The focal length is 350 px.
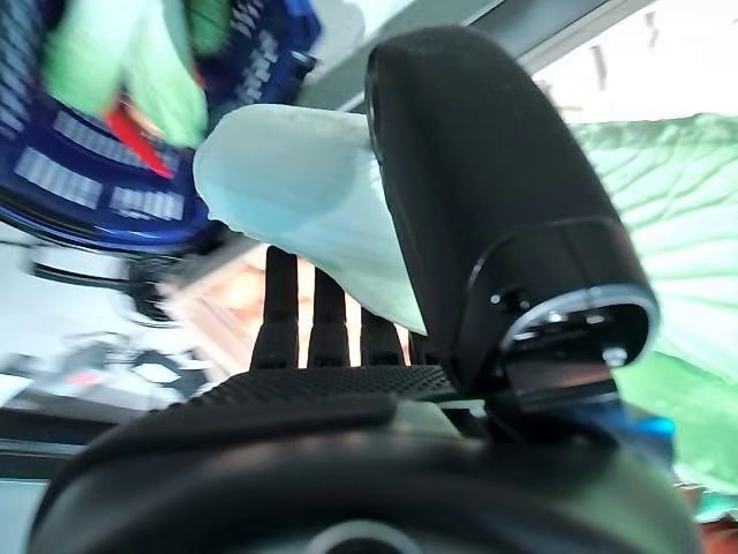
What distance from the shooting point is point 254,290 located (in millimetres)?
468

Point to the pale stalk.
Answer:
(293, 189)

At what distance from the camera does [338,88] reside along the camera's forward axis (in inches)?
28.06

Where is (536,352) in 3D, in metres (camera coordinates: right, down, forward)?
(0.027, 0.013, 0.055)

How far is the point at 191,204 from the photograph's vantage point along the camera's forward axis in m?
0.575

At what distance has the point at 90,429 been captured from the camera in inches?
46.84

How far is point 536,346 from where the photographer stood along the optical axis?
0.181ft

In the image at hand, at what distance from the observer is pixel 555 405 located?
0.173 feet

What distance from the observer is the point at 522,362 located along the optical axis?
55 millimetres

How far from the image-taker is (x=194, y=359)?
3.697 feet
